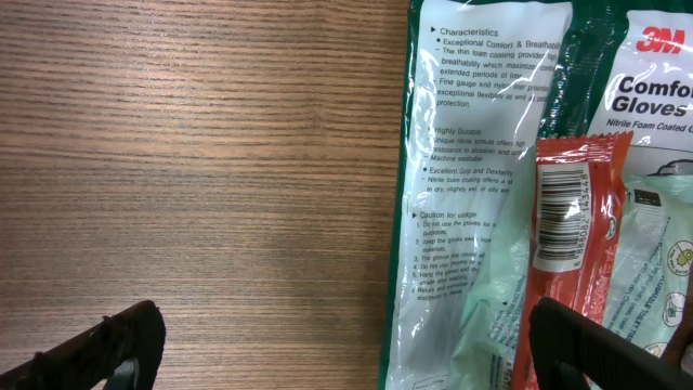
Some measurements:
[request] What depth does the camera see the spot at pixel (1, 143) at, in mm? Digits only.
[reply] 139
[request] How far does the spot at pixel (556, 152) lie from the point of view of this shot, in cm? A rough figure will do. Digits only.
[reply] 10
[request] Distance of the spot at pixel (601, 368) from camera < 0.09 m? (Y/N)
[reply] Y.
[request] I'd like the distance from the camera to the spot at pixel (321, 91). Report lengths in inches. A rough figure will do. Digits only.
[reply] 5
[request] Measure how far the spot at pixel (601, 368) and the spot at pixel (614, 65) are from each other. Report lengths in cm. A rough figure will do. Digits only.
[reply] 11
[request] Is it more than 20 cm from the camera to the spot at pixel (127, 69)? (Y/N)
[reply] N.
